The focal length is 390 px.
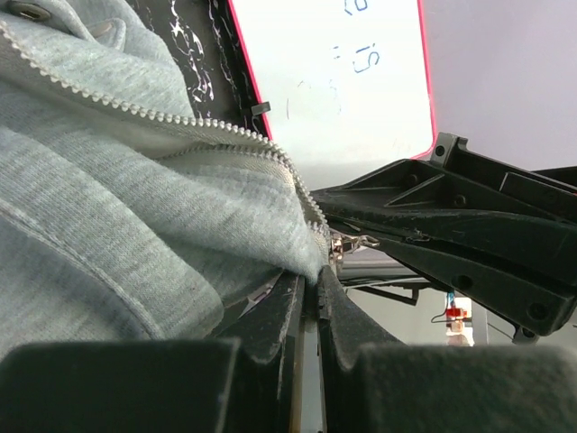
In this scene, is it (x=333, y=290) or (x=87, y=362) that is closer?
(x=87, y=362)

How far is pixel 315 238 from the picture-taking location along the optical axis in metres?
0.135

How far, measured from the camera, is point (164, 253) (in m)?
0.112

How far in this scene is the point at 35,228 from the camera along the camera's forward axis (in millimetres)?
100

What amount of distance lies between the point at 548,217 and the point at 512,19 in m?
0.554

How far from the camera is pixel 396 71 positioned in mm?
621

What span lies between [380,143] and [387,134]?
0.065ft

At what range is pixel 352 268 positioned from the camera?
85.3cm

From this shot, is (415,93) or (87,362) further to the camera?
(415,93)

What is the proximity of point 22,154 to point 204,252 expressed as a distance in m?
0.053

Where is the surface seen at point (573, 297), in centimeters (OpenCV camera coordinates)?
(12.4, 3.5, 15.8)

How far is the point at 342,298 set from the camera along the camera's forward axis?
101 millimetres

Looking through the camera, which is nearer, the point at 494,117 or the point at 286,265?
the point at 286,265

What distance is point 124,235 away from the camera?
0.106m

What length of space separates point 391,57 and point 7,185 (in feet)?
2.013

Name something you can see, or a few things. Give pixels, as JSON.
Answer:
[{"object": "zipper", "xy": [341, 245]}]

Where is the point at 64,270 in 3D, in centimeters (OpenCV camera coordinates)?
(-5.7, 1.4, 10.3)

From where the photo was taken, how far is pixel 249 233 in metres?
0.117
